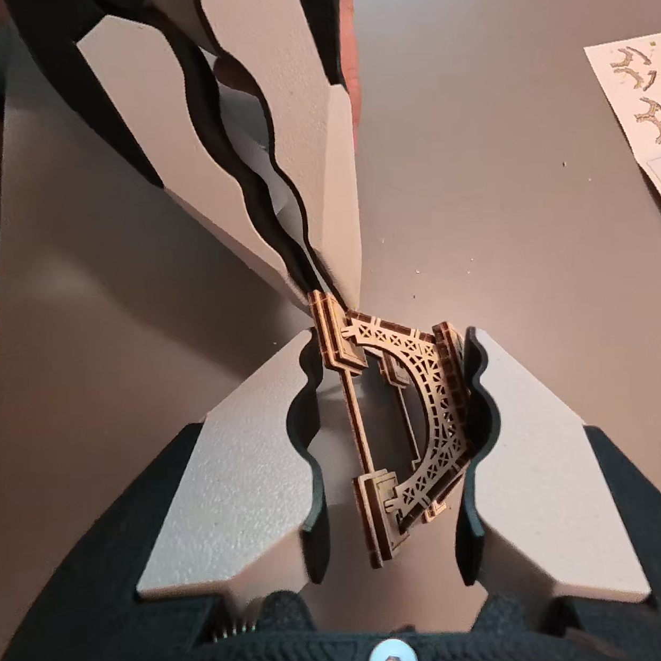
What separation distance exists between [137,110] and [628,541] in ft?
0.530

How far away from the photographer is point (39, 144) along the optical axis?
24.5 cm

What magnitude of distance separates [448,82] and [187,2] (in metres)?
0.179

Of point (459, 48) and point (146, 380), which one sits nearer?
point (146, 380)

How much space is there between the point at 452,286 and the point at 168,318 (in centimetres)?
14.1

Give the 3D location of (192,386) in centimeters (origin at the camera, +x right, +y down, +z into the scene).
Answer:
(-6.0, 2.7, 20.3)

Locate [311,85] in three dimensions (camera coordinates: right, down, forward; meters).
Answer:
(-0.004, -0.066, 0.126)

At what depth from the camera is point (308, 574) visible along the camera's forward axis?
0.239ft

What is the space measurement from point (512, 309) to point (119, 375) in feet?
0.633

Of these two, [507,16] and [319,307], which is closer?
[319,307]

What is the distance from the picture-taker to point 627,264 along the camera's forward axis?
23.1 centimetres

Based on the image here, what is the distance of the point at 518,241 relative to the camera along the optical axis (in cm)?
23.5

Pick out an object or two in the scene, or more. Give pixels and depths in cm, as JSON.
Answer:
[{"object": "grey bench", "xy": [518, 201], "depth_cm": 24.4}]

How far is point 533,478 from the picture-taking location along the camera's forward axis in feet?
0.235

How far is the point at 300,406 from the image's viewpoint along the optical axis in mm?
100

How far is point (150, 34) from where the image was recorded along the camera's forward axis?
0.134 metres

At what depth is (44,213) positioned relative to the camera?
23.2 cm
